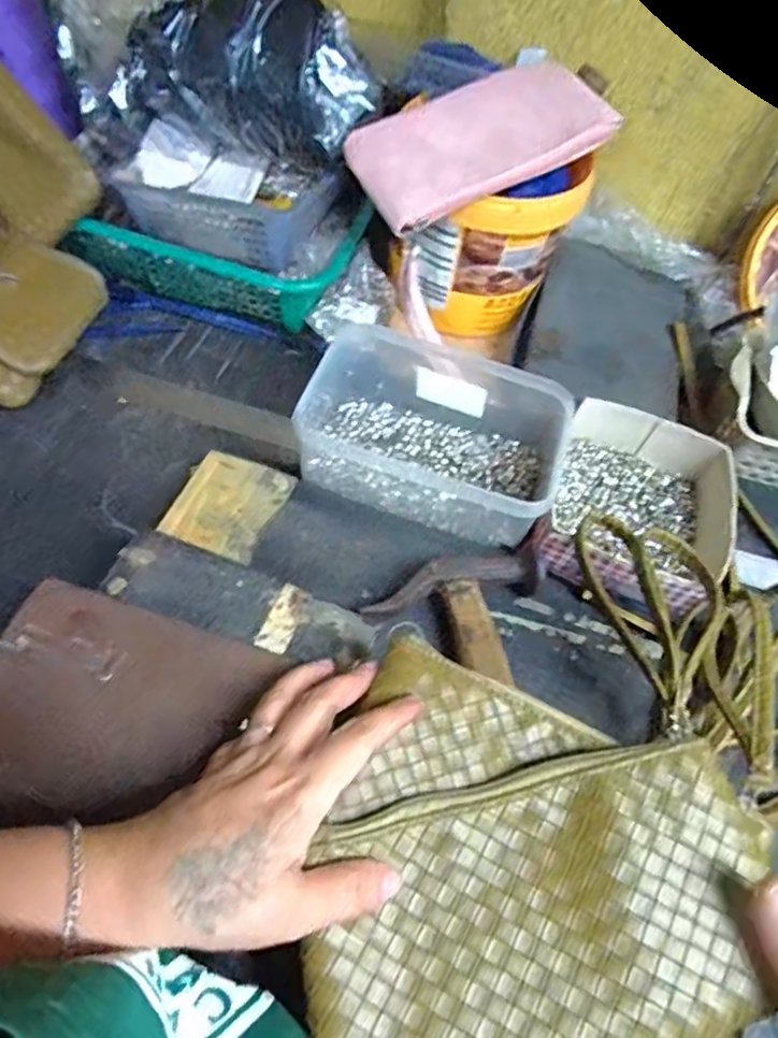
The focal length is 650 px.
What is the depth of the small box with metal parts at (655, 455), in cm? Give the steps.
Edge pixels: (556, 493), (734, 549)
Real size ≈ 14.3 cm
Apparent size = sqrt((734 - 556)^2 + (549 - 493)^2) = 187 px
Distance = focal length * real size / apparent size = 650 * 14.3 / 187 = 49.7 cm
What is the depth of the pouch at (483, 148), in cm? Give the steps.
Edge pixels: (364, 192), (596, 93)
Real size ≈ 20.5 cm
Apparent size = sqrt((596 - 364)^2 + (192 - 93)^2) = 252 px
Distance = focal length * real size / apparent size = 650 * 20.5 / 252 = 52.9 cm
